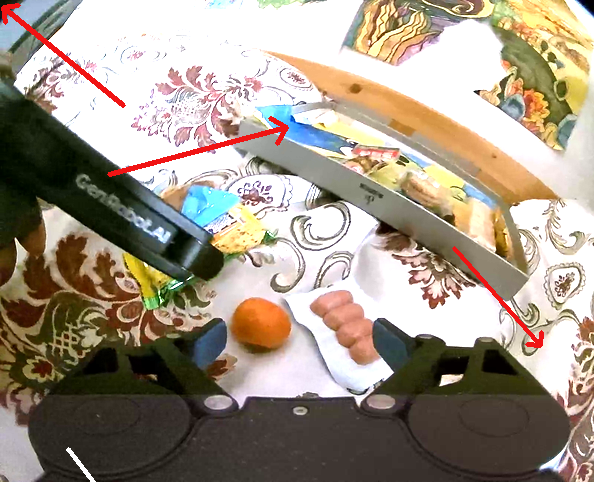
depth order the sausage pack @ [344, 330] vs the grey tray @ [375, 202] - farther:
The grey tray
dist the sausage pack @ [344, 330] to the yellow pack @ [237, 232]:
10.7cm
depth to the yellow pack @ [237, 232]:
20.9cm
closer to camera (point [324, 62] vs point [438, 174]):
Point [438, 174]
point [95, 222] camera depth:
7.0cm
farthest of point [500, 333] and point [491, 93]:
Point [491, 93]
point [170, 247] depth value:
9.8cm
